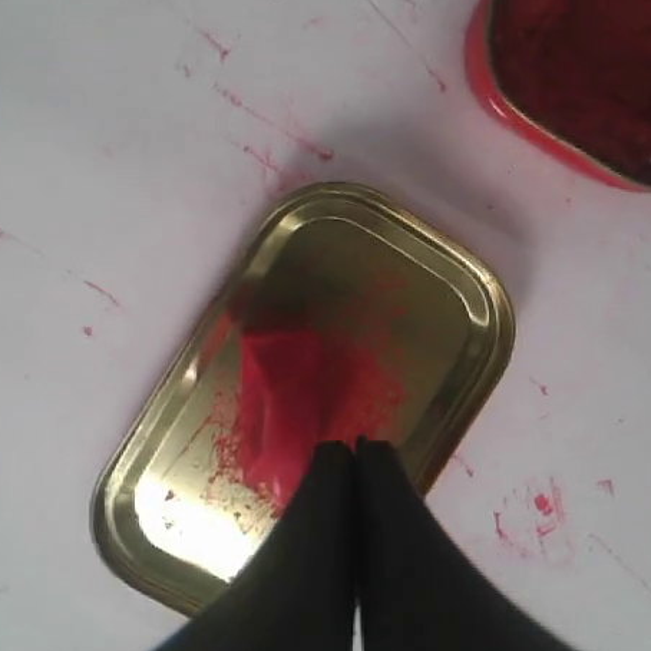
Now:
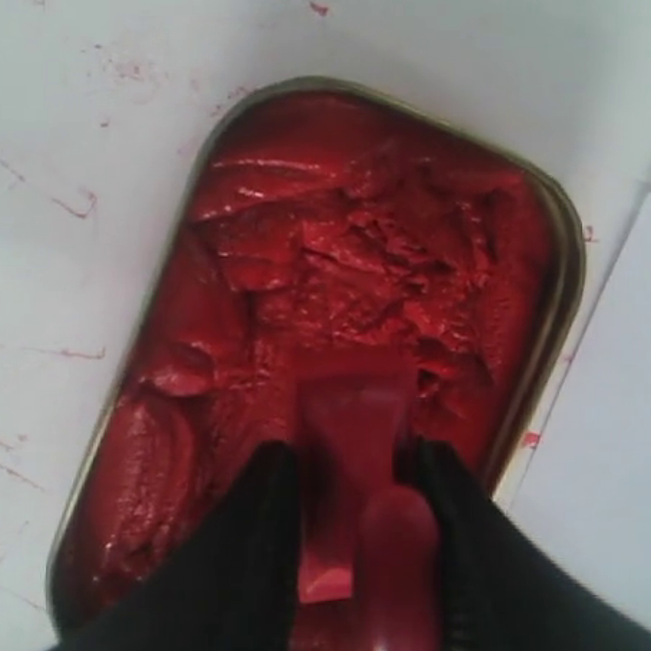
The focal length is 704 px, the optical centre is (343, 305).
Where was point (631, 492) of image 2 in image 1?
out of view
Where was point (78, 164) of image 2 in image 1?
out of view
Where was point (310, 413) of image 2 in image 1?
moved
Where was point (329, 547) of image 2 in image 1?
on the gripper
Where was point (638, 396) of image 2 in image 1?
out of view
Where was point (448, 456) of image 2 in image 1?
on the gripper
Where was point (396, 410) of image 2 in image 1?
moved
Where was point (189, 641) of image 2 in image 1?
on the gripper
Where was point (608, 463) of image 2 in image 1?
out of view
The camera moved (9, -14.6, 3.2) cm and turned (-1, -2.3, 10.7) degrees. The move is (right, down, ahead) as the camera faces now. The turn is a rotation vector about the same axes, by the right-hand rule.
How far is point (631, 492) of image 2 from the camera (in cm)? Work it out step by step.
Same point in image 1: out of view, so can't triangulate
Estimated depth ≈ 18.6 cm
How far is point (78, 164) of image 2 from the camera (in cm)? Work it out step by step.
Same point in image 1: out of view, so can't triangulate
Estimated depth ≈ 15.8 cm
